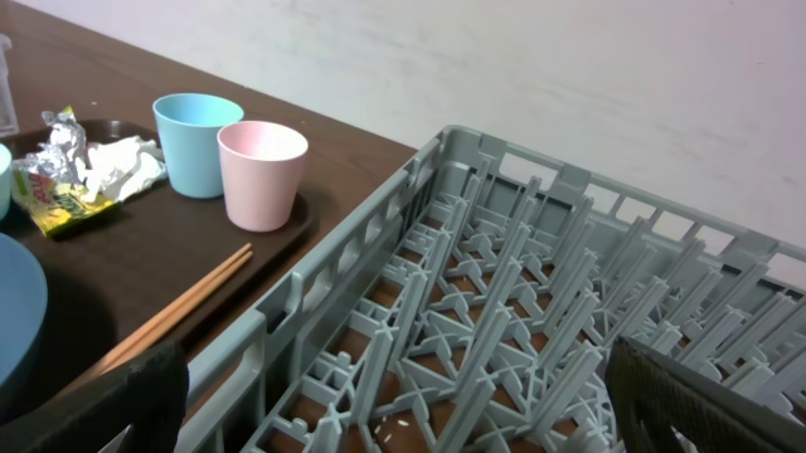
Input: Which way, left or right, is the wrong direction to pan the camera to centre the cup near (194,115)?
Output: right
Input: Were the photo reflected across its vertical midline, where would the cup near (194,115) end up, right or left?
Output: right
